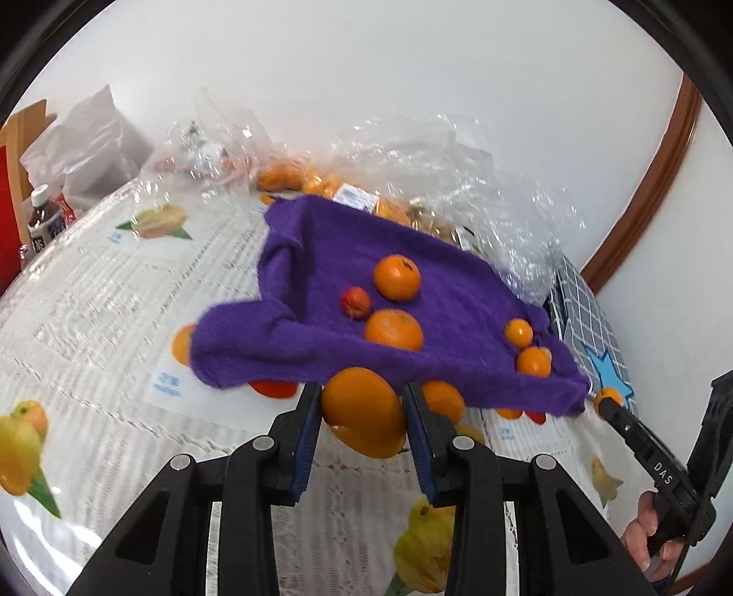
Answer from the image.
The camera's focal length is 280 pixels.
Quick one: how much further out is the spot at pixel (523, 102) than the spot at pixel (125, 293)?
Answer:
about 17.8 centimetres
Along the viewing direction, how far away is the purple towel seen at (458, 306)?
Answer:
about 30.1 centimetres
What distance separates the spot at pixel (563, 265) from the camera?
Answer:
about 43.9 centimetres
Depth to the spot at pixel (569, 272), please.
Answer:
about 44.3 centimetres
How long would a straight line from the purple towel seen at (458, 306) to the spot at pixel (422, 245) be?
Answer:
about 9.1 centimetres
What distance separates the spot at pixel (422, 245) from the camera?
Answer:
about 33.8 centimetres
